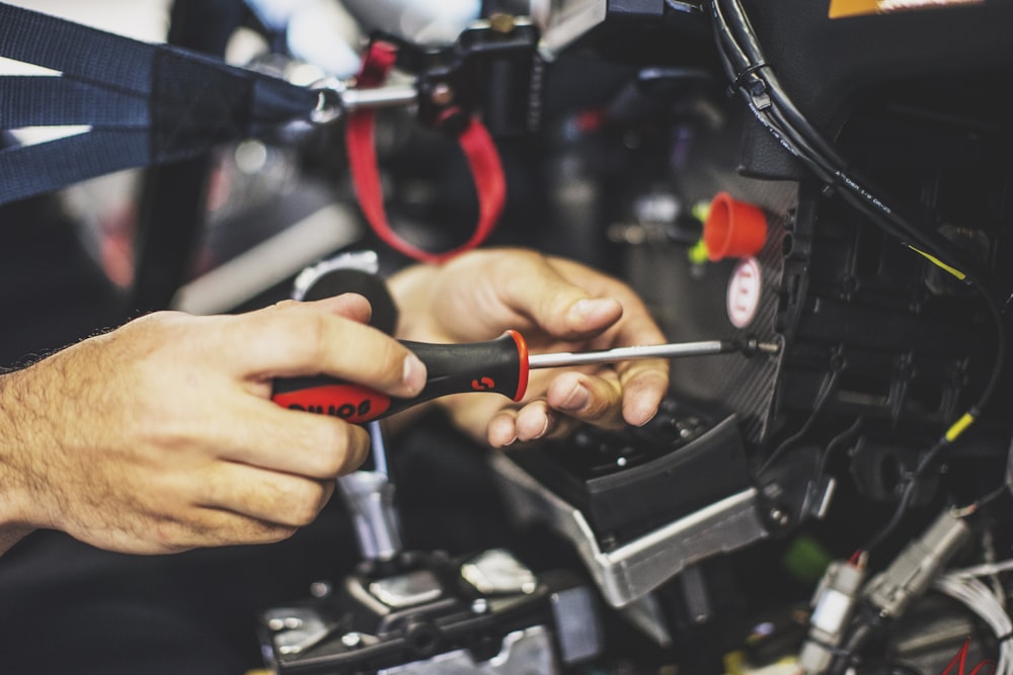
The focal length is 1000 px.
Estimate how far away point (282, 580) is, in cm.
66.4
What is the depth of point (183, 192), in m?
0.654
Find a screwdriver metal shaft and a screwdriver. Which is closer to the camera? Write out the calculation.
Screwdriver metal shaft: pixel (649, 352), depth ≈ 42.3 cm
Screwdriver: pixel (474, 374), depth ≈ 37.8 cm
Depths: 37.8 < 42.3
Closer to the camera: screwdriver
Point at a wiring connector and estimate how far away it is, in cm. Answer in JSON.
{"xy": [917, 566], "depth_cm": 44.9}
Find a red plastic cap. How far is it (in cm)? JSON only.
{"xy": [733, 229], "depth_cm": 45.0}
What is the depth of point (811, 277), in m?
0.419
